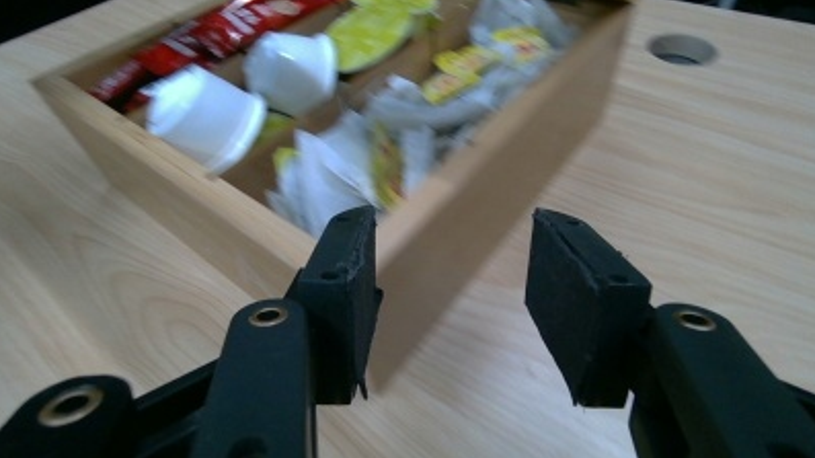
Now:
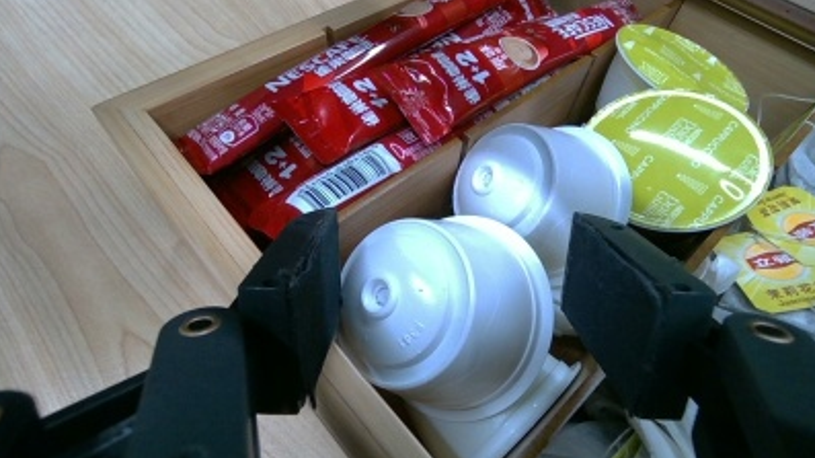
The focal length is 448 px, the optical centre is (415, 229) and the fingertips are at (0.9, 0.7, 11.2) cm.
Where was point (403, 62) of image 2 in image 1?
[206, 22]
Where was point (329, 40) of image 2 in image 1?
[176, 29]
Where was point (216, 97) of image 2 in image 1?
[105, 66]
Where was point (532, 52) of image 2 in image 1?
[292, 6]
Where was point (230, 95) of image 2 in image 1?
[113, 64]
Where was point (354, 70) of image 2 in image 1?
[181, 34]
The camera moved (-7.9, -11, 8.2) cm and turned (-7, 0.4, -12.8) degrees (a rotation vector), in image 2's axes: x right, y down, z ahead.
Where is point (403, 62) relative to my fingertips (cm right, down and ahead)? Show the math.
In image 1: (206, 22)
Lens distortion: small
Corrected for the turn = (206, 22) rotated by (7, -0.4, 12.8) degrees = (248, -95)
Disparity in y = -95 − 62 = -157 px
Pixels from centre = -95 − 229 = -324 px
Depth = (focal length × move down − pixels from centre × move ahead) ÷ disparity = (448 × (-11) − (-324) × 8.2) ÷ (-157) = (-4928 − (-2656.8)) ÷ (-157) = -2271.2 ÷ (-157) = 14.5 cm
Right of the camera = (x − centre x) × depth ÷ focal length = (403 − 415) × 14.5 ÷ 448 = -0.4 cm
Down from the camera = (y − centre y) × depth ÷ focal length = (62 − 229) × 14.5 ÷ 448 = -5.4 cm
From the fingertips = (right, down, depth) − fingertips = (-0.4, -5.4, 14.5) − (0.9, 0.7, 11.2) = (-1.3, -6.1, 3.3) cm
Would the fingertips close on that exact spot? no
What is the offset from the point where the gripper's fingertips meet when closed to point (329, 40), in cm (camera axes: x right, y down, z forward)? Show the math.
In image 1: (176, 29)
Lens distortion: small
Corrected for the turn = (176, 29) rotated by (7, -0.4, 12.8) degrees = (215, -95)
Disparity in y = -95 − 40 = -135 px
Pixels from centre = -95 − 229 = -324 px
Depth = (focal length × move down − pixels from centre × move ahead) ÷ disparity = (448 × (-11) − (-324) × 8.2) ÷ (-135) = (-4928 − (-2656.8)) ÷ (-135) = -2271.2 ÷ (-135) = 16.8 cm
Right of the camera = (x − centre x) × depth ÷ focal length = (329 − 415) × 16.8 ÷ 448 = -3.2 cm
Down from the camera = (y − centre y) × depth ÷ focal length = (40 − 229) × 16.8 ÷ 448 = -7.1 cm
From the fingertips = (right, down, depth) − fingertips = (-3.2, -7.1, 16.8) − (0.9, 0.7, 11.2) = (-4.1, -7.8, 5.6) cm
Would the fingertips close on that exact spot? no
